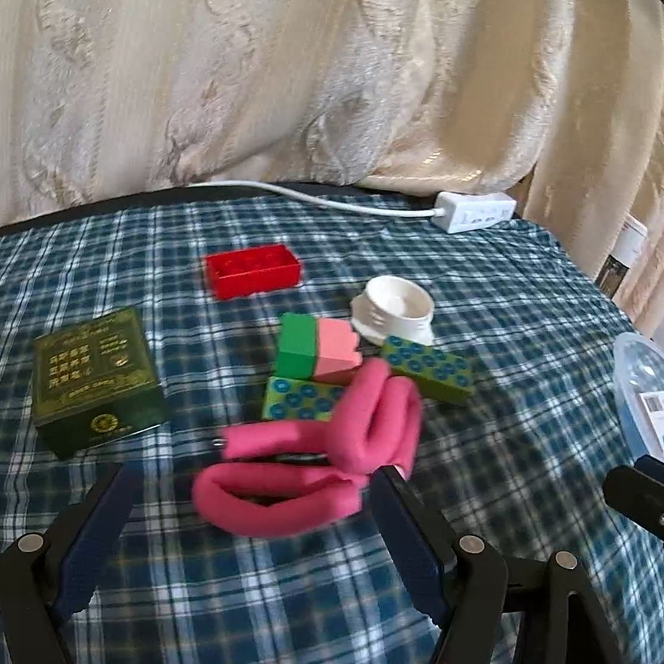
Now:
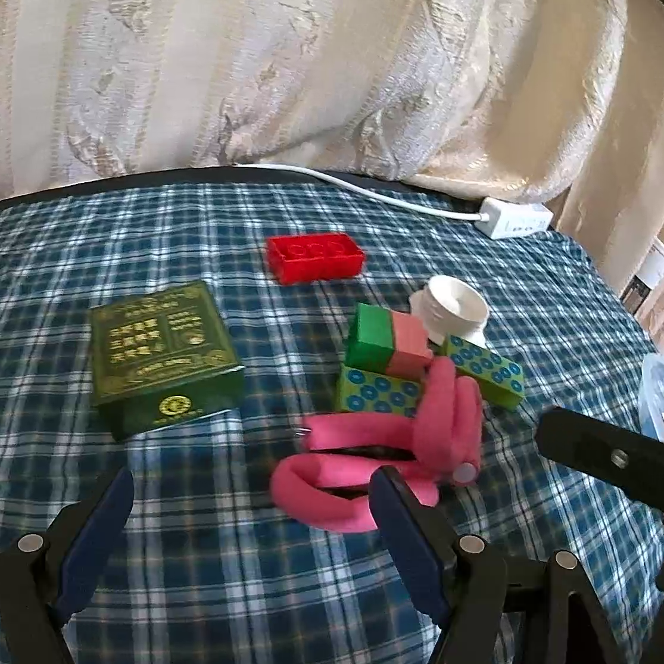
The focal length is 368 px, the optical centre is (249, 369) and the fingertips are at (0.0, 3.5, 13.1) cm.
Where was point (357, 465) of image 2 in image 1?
[277, 472]
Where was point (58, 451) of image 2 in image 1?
[11, 469]
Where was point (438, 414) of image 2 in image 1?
[352, 417]
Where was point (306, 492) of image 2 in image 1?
[225, 500]
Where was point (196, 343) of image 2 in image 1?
[120, 365]
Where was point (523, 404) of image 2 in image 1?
[474, 398]
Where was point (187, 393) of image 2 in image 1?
[114, 411]
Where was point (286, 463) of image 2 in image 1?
[207, 473]
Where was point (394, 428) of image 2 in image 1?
[310, 434]
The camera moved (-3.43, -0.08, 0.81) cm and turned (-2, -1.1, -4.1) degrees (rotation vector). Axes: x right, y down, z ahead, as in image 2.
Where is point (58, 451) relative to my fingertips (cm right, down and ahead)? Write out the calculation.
In image 1: (11, 469)
Lens distortion: too large to triangulate
Depth by eye ≈ 15.6 cm
Right of the camera ≈ -9.2 cm
Down from the camera ≈ 3.9 cm
Offset = (right, down, depth) - fingertips = (-9.2, 3.9, 15.6) - (0.0, 3.5, 13.1) = (-9.2, 0.4, 2.5) cm
Would closing now pinch that exact spot? no
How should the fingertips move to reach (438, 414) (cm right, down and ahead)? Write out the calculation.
In image 1: (352, 417)
Lens distortion: too large to triangulate
Depth by eye ≈ 13.4 cm
Right of the camera ≈ 7.6 cm
Down from the camera ≈ 1.8 cm
Offset = (right, down, depth) - fingertips = (7.6, 1.8, 13.4) - (0.0, 3.5, 13.1) = (7.6, -1.7, 0.3) cm
Would closing now pinch that exact spot? no
